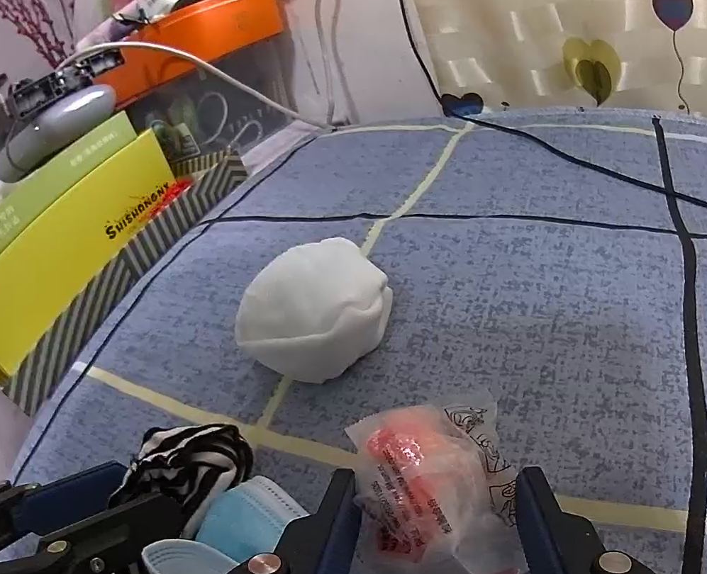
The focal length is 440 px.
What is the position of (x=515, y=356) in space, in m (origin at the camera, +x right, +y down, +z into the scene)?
(0.063, 0.026, 0.161)

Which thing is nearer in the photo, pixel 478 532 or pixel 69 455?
pixel 478 532

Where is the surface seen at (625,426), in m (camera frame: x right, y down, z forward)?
(0.092, 0.045, 0.121)

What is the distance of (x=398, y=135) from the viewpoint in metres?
0.390

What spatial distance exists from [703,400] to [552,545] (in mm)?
101

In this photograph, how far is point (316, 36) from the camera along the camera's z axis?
0.526 metres

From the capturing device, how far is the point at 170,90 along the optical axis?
0.477m

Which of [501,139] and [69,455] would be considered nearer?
[69,455]

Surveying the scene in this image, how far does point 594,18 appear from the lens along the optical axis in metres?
0.298

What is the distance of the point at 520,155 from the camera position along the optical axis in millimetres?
300

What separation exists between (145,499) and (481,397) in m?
0.125

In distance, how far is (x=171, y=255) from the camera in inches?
12.98

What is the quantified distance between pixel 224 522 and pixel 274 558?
0.200 feet

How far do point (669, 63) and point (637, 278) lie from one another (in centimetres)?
28.2

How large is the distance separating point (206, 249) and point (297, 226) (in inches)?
2.82

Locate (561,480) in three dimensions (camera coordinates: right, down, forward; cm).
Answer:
(6.5, 6.0, 11.6)

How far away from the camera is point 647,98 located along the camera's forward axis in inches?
12.62

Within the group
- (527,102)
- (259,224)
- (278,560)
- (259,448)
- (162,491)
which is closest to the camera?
(278,560)

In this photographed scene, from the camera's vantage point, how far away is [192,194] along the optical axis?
15.58 inches

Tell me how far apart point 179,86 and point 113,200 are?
0.594 feet

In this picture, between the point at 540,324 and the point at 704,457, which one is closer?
the point at 704,457

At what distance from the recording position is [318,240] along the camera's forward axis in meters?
0.274

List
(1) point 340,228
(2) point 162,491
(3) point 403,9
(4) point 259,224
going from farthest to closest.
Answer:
(3) point 403,9
(4) point 259,224
(1) point 340,228
(2) point 162,491
